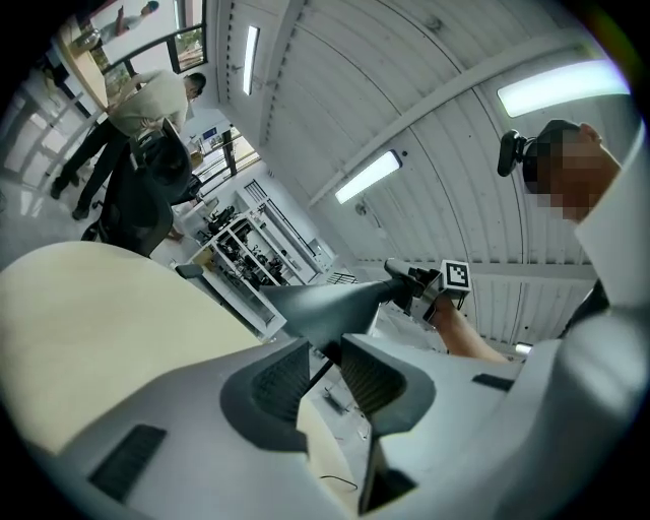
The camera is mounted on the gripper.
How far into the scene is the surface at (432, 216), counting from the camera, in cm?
177.4 cm from the camera.
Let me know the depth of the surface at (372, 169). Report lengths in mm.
I'd say 1523 mm.
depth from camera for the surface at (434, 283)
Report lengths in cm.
30.1 cm or so.
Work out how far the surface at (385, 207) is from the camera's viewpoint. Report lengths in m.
I'd say 2.281 m.
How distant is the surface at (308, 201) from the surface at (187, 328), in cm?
Somewhere around 369.0 cm.
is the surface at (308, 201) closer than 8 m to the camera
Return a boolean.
True
